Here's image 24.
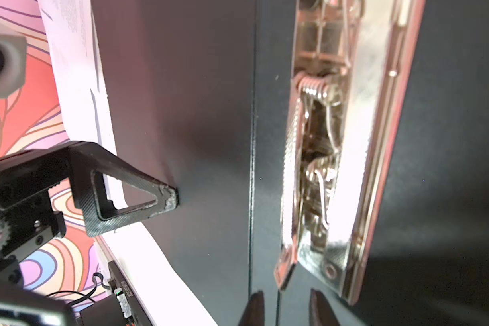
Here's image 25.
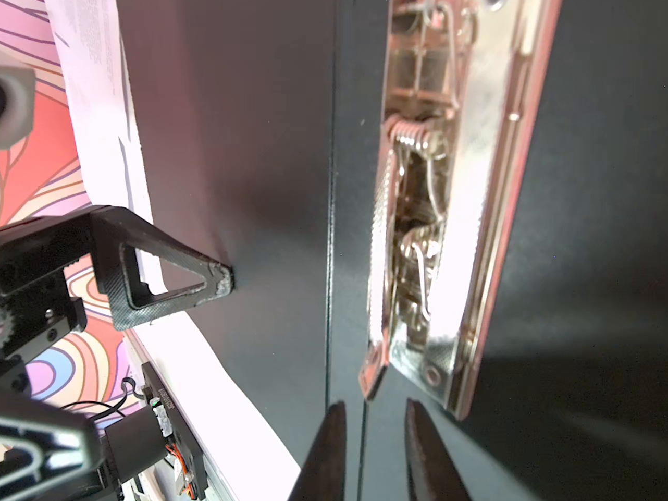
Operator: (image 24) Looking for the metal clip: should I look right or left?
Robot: right
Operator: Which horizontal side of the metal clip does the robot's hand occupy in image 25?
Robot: left
